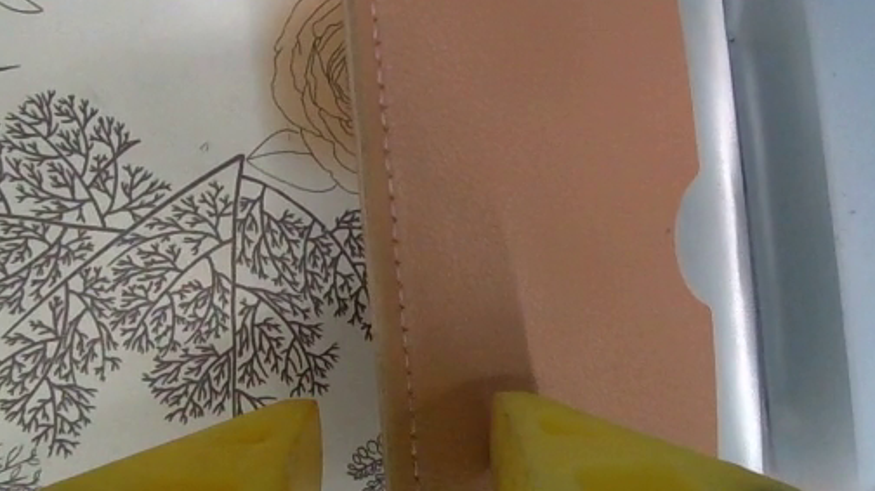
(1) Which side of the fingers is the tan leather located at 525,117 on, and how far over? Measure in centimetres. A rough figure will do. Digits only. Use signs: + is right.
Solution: 2
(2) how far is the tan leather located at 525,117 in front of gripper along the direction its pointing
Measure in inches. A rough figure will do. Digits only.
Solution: 1
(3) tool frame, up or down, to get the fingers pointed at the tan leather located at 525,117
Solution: up
